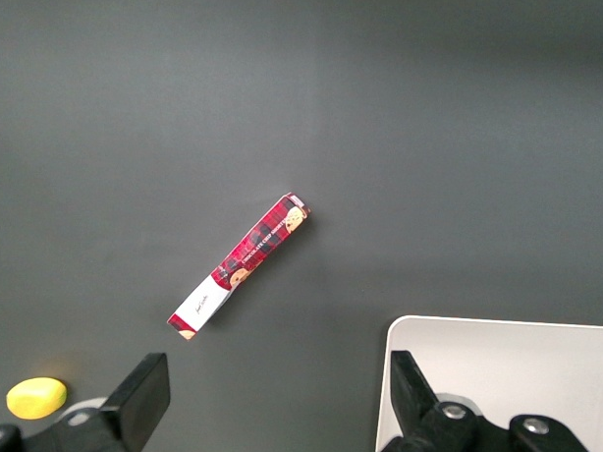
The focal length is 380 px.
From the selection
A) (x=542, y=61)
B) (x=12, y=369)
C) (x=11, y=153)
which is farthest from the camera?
(x=12, y=369)

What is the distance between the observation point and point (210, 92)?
21.36 inches

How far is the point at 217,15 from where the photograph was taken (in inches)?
20.76

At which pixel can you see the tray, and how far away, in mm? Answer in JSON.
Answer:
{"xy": [498, 367], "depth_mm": 592}

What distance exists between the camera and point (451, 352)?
59.0 cm

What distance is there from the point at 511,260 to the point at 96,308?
0.64m

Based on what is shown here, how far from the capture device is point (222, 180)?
0.56m

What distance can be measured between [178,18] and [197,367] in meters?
0.52

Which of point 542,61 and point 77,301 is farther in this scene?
point 77,301

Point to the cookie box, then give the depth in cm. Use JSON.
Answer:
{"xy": [245, 262], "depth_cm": 48.7}

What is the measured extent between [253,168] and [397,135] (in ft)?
0.69

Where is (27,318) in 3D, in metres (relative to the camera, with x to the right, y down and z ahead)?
(-0.433, 0.147, 0.598)

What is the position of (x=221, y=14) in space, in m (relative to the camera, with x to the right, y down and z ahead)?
(-0.110, -0.292, 0.527)

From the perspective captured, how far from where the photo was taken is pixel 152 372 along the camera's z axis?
13.2 cm

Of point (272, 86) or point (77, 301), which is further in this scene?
point (77, 301)

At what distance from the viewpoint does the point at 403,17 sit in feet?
1.71

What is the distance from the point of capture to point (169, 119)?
54.9 cm

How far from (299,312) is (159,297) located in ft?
0.71

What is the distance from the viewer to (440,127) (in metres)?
0.54
